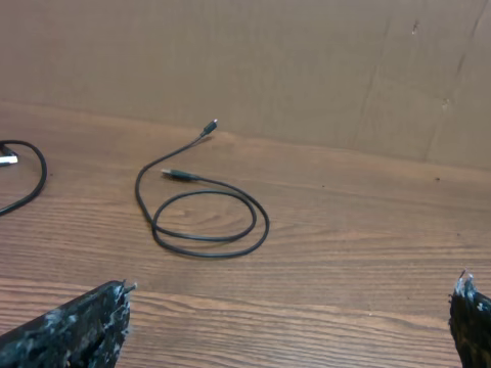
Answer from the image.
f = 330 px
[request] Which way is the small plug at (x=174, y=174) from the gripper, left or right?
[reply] Left.
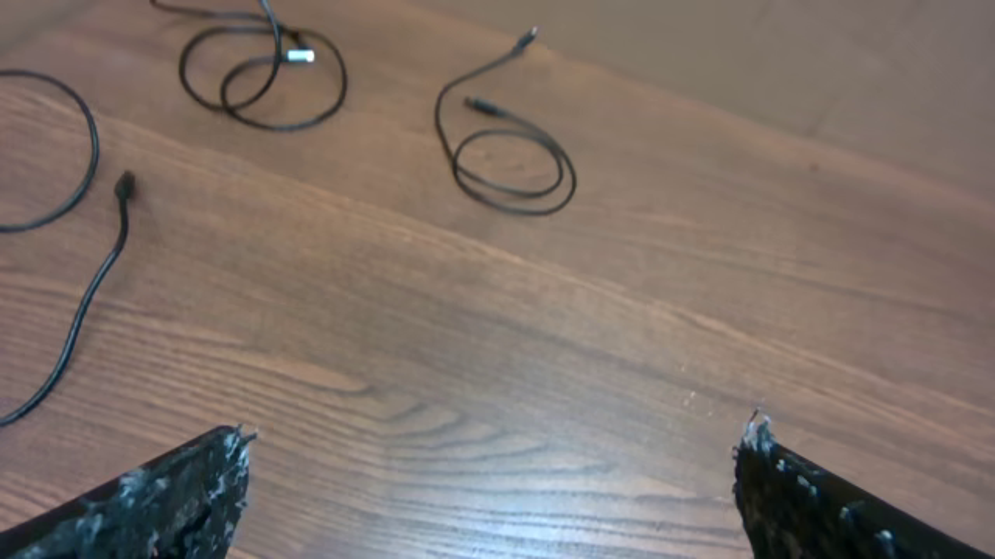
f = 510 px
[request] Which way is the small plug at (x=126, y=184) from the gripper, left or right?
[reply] Left.
